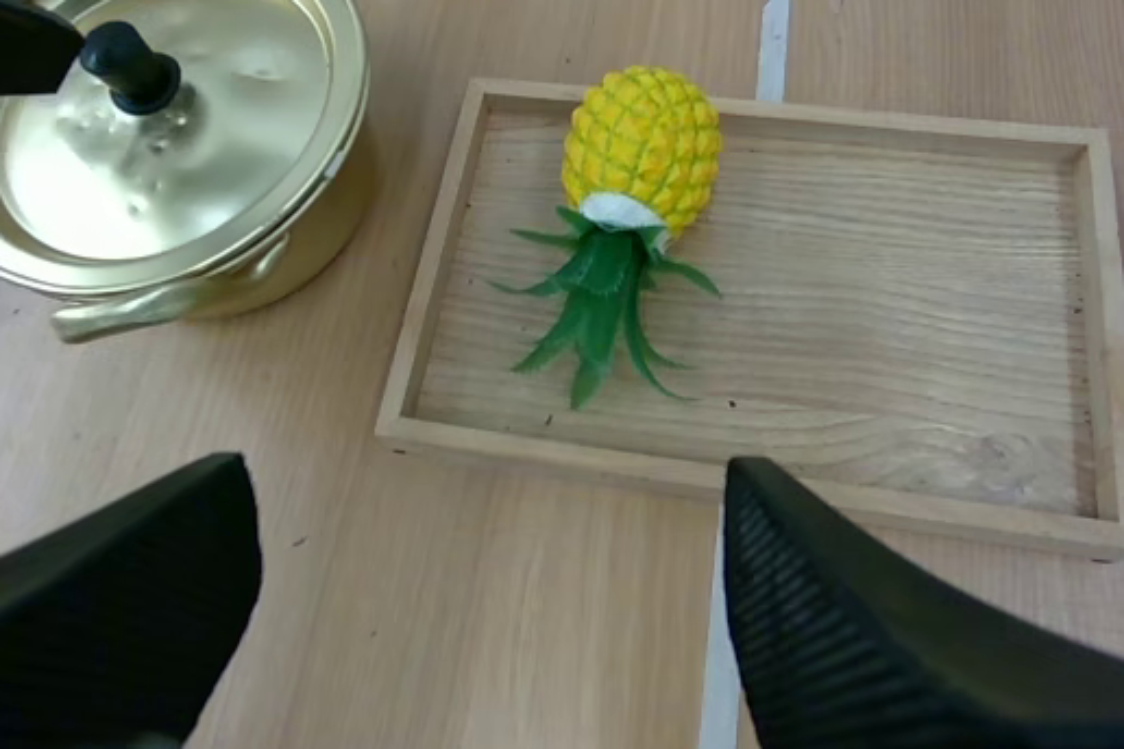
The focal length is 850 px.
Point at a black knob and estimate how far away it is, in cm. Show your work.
Pixel: (140, 77)
Edge pixels: (109, 89), (149, 48)
Size in pixels = √((149 − 109)² + (89 − 48)²) = 57 px
Actual size ≈ 2.1 cm
Depth = focal length × actual size ÷ size in pixels = 850 × 2.1 ÷ 57 = 31.3 cm
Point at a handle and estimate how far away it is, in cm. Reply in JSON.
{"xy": [79, 323], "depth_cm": 26.3}
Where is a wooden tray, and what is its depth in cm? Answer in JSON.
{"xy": [911, 342], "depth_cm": 31.7}
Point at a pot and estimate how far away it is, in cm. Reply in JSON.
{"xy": [194, 201], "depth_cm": 30.1}
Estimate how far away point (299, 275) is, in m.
0.346
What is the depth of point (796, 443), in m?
0.307
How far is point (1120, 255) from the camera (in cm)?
30.6
